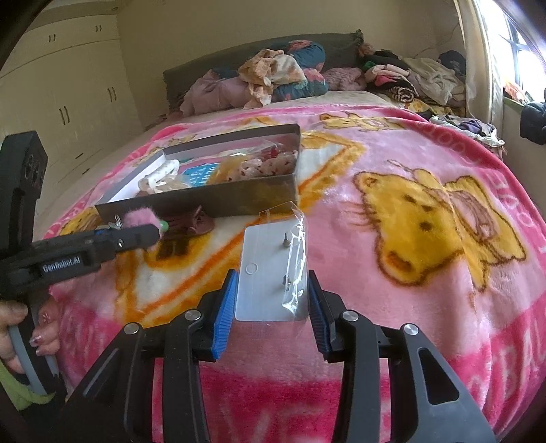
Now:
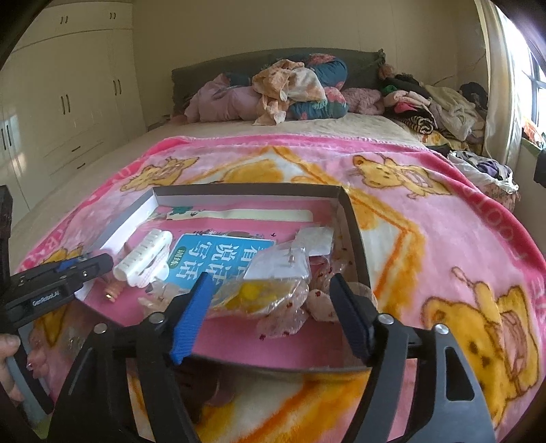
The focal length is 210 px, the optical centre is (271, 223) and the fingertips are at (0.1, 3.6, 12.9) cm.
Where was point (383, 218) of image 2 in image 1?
[333, 142]
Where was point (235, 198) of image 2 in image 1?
[223, 145]
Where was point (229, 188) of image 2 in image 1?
[219, 138]
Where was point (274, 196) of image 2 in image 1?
[251, 138]
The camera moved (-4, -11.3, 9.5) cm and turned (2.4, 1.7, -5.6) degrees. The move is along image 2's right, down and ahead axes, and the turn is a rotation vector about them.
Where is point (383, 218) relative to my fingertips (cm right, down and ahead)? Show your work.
In image 1: (333, 142)
Lens distortion: too large to triangulate
Depth by eye ≈ 25.6 cm
Right of the camera ≈ 15.2 cm
Down from the camera ≈ -0.6 cm
Offset = (right, down, depth) - fingertips = (15.2, -0.6, 25.6) - (0.1, 3.6, 12.9) = (15.1, -4.2, 12.7) cm
Would closing now pinch that exact spot? no
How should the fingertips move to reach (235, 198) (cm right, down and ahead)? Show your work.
In image 1: (223, 145)
Lens distortion: too large to triangulate
Depth by eye ≈ 29.5 cm
Right of the camera = (x - centre x) * depth / focal length = (235 - 271) * 29.5 / 210 = -5.1 cm
Down from the camera = (y - centre y) * depth / focal length = (198 - 223) * 29.5 / 210 = -3.5 cm
Offset = (right, down, depth) - fingertips = (-5.1, -3.5, 29.5) - (0.1, 3.6, 12.9) = (-5.2, -7.1, 16.6) cm
Would closing now pinch that exact spot? no
